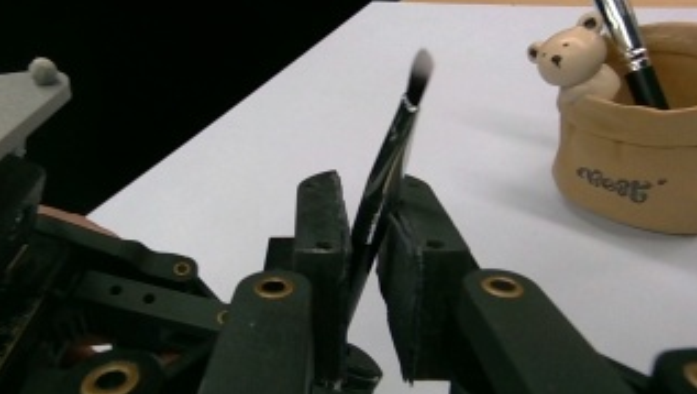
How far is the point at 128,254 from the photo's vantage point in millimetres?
142

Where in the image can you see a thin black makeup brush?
(399, 135)

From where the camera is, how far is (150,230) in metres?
0.41

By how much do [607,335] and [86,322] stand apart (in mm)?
208

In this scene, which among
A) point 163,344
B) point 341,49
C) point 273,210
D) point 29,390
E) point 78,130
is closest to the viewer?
point 29,390

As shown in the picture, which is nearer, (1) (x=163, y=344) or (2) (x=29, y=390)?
(2) (x=29, y=390)

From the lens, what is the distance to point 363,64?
0.49m

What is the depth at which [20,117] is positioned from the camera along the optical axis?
0.312ft

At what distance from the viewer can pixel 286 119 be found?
466 millimetres

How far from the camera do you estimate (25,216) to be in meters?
0.12

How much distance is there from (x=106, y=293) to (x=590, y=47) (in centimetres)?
20.7

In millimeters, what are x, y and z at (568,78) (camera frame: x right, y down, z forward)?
(96, -52, 213)

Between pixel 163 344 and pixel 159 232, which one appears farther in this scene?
pixel 159 232

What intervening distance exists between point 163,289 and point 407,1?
0.56m

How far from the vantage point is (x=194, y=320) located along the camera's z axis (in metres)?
0.14

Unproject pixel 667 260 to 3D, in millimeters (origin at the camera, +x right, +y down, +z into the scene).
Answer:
(149, 30, 232)

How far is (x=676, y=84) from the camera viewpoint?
24.3 centimetres

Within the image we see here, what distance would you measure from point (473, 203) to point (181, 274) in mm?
203
